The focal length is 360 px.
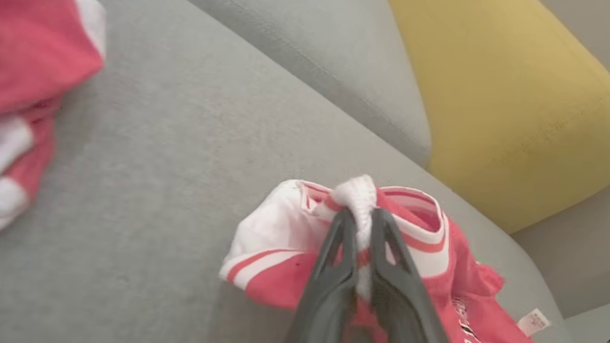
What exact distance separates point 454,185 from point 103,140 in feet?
2.19

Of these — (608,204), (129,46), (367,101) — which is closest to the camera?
(129,46)

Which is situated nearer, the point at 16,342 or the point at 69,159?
the point at 16,342

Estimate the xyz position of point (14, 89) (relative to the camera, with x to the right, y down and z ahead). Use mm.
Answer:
(-109, -31, 150)

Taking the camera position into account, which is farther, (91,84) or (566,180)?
(566,180)

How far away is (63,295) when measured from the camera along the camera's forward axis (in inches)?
6.00

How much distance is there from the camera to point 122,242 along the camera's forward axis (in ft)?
0.58

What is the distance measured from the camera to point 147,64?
257 millimetres

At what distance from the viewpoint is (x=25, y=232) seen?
157 mm

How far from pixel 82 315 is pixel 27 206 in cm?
5.2

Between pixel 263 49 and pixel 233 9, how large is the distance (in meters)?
0.06

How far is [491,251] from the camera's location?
20.91 inches

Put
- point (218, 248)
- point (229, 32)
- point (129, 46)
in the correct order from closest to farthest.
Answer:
point (218, 248)
point (129, 46)
point (229, 32)

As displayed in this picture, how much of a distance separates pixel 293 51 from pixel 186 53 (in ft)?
0.88

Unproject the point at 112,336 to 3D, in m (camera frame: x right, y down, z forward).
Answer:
(-0.079, 0.068, 0.154)

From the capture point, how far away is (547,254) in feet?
2.50

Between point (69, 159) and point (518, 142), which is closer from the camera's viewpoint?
point (69, 159)

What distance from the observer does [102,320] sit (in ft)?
0.51

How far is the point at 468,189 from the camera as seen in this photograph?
708 mm

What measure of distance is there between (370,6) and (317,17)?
0.38 metres

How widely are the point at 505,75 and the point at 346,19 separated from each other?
14.14 inches

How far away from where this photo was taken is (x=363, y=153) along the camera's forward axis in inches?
15.56

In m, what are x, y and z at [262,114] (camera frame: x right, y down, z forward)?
(-0.034, -0.048, 0.309)
